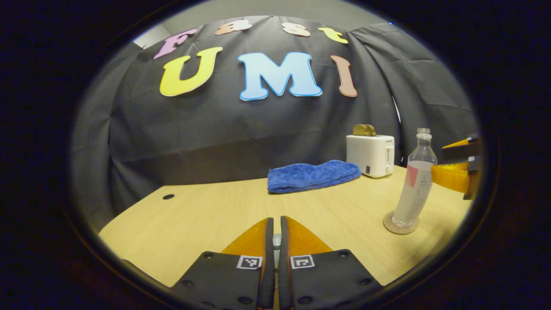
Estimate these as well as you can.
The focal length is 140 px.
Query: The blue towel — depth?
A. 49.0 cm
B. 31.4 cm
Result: A.
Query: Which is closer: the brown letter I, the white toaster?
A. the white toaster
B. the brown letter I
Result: A.
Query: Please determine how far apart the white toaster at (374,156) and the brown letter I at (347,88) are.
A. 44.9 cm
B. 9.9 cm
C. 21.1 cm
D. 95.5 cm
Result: A.
